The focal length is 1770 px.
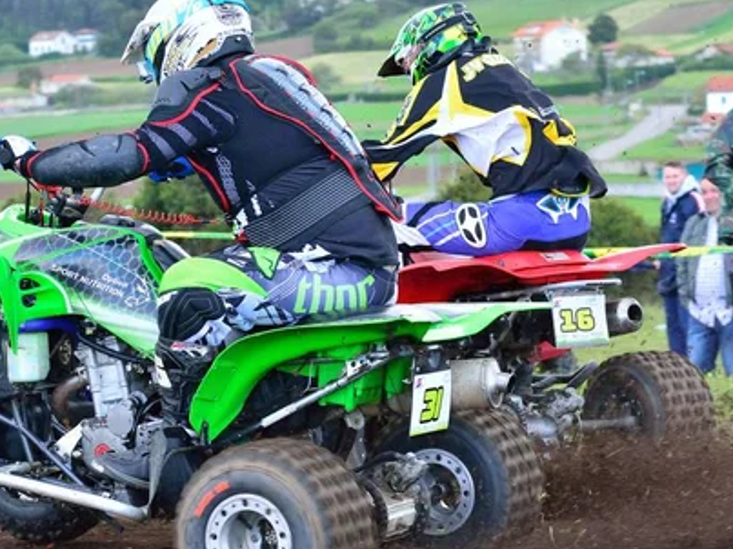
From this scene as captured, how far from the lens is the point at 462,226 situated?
27.8 feet

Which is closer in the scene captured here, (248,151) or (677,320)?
(248,151)

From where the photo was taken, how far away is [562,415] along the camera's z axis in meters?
7.99

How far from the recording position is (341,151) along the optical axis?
662cm

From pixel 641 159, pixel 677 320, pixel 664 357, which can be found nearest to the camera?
pixel 664 357

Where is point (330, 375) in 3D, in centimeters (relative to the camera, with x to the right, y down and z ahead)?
(-14, 38, 660)

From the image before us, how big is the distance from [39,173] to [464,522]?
2113 mm

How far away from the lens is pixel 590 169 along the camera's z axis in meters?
8.57

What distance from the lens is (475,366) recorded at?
22.3ft

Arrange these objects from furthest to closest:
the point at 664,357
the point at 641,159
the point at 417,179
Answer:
the point at 417,179 → the point at 641,159 → the point at 664,357

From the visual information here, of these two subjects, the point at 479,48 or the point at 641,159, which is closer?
the point at 479,48

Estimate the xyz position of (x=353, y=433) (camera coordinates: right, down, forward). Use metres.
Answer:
(-0.05, 0.63, 6.99)

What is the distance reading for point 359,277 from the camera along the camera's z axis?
6638 millimetres

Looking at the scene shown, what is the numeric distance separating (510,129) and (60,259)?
2.55 metres

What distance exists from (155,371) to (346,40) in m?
17.4

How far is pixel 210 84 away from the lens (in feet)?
21.5

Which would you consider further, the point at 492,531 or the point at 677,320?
the point at 677,320

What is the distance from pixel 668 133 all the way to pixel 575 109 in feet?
7.51

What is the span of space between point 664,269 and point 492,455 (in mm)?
7354

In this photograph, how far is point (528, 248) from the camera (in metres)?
8.41

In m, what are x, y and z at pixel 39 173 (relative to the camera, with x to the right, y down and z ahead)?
(-1.23, -0.38, 6.61)

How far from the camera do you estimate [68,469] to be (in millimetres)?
6985

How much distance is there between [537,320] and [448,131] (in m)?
1.58
